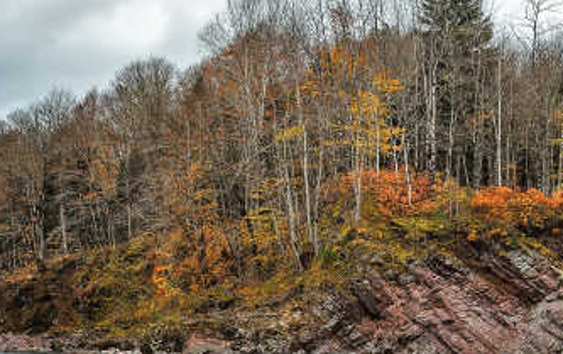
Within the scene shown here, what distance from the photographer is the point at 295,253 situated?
32.2m

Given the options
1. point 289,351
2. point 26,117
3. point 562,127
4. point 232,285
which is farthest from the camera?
point 26,117

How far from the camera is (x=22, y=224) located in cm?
6564

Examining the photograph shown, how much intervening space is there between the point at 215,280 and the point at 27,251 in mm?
34092

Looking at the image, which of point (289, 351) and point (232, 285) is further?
point (232, 285)

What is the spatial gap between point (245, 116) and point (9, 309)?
87.7 ft

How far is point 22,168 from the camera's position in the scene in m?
62.5

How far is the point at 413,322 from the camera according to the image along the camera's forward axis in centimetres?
2610

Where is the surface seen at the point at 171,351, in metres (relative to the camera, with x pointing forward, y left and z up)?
(29.76, 4.66, -7.46)

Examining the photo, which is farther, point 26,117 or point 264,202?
point 26,117

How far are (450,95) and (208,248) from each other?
17.5m

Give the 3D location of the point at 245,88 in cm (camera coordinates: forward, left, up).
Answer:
(3514, 168, 429)

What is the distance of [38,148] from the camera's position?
205 ft

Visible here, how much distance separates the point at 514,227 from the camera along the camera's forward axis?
2898 centimetres

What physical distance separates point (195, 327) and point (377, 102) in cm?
1441

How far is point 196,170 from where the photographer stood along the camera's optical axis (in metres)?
40.1

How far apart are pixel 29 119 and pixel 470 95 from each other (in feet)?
130

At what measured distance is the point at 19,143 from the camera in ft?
211

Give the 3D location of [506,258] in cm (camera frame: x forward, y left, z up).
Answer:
(2764, -915, -329)

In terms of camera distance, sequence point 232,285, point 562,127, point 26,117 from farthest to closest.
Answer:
point 26,117 → point 562,127 → point 232,285

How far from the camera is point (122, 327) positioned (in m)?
36.6

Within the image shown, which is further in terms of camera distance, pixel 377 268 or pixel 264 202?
pixel 264 202

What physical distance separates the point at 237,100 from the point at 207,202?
6.28 meters
